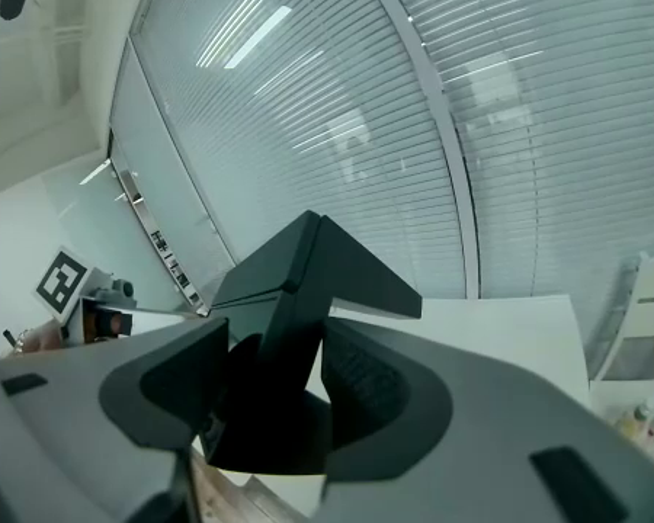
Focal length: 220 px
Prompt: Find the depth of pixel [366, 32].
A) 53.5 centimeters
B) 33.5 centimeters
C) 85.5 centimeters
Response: B) 33.5 centimeters

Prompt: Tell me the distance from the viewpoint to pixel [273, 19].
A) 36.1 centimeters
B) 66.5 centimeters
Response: A) 36.1 centimeters

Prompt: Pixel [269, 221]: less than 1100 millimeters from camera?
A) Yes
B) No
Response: A) Yes

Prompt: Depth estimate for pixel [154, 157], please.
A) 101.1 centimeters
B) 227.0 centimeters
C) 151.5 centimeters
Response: A) 101.1 centimeters

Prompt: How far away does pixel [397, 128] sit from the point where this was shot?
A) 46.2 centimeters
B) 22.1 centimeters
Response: A) 46.2 centimeters

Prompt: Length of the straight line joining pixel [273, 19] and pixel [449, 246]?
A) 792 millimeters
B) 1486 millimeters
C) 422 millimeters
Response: A) 792 millimeters

